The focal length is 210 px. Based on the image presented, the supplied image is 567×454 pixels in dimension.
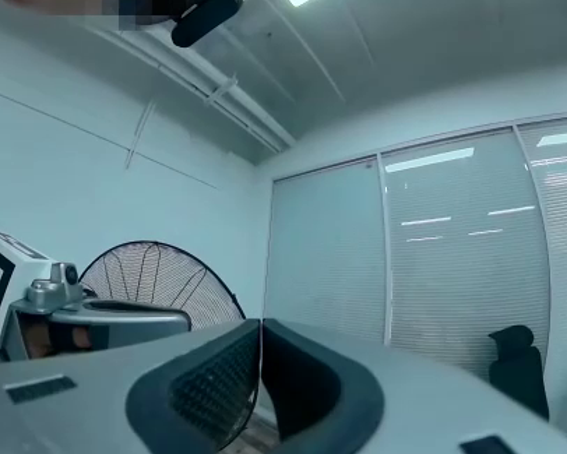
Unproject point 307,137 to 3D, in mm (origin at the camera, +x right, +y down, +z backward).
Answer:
(273, -947, -2129)

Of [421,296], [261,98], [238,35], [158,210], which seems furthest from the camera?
[261,98]

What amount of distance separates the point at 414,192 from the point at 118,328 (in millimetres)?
1757

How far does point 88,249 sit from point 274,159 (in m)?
1.970

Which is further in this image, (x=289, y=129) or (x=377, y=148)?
(x=289, y=129)

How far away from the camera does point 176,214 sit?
160.0 cm

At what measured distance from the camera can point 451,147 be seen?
1330 millimetres

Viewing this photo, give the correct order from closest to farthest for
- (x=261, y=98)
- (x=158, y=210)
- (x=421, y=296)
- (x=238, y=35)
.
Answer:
1. (x=421, y=296)
2. (x=158, y=210)
3. (x=238, y=35)
4. (x=261, y=98)

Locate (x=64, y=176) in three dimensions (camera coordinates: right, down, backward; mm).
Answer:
(-1405, -309, -923)

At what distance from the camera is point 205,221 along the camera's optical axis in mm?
1825

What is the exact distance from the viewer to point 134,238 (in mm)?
1302

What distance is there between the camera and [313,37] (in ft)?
5.464

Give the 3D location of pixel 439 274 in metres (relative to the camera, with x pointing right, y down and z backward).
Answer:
(1.045, 0.325, -1.257)

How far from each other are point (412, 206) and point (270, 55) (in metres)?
2.088

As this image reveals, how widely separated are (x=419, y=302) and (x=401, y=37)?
8.079ft

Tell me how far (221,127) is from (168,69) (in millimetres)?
923

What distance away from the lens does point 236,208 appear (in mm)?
2155

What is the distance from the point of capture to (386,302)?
1.419 m

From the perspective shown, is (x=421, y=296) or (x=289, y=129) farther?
(x=289, y=129)

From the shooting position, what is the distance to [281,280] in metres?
1.957

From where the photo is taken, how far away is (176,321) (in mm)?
142

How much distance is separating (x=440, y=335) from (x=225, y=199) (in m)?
2.102
